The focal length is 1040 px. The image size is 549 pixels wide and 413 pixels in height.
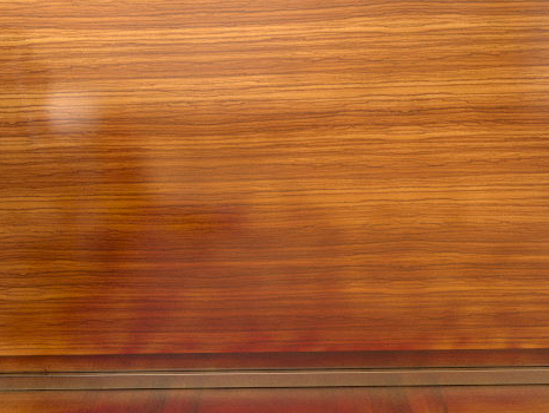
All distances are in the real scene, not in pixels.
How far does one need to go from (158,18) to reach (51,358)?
2.63 feet

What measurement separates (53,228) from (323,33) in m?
0.72

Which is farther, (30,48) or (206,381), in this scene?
(206,381)

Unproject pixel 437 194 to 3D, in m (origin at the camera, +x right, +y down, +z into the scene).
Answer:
(0.34, -0.03, 2.22)

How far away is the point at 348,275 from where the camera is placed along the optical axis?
2260mm

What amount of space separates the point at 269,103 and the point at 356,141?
20 cm

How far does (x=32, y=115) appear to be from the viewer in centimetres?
220

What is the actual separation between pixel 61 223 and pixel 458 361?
0.92 m

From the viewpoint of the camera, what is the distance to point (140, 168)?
7.27ft

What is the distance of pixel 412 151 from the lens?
2.20m

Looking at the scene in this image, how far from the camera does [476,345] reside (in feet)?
7.51

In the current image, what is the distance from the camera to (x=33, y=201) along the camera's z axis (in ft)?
7.33

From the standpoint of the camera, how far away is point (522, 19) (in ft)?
7.03

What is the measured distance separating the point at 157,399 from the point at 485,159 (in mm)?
872

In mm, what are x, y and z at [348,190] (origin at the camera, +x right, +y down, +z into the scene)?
(156, -34, 2221)

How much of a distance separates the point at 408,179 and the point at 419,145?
8cm

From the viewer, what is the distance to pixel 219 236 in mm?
2246

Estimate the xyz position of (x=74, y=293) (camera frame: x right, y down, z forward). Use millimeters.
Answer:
(-439, 190, 2276)

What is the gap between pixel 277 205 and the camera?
223cm
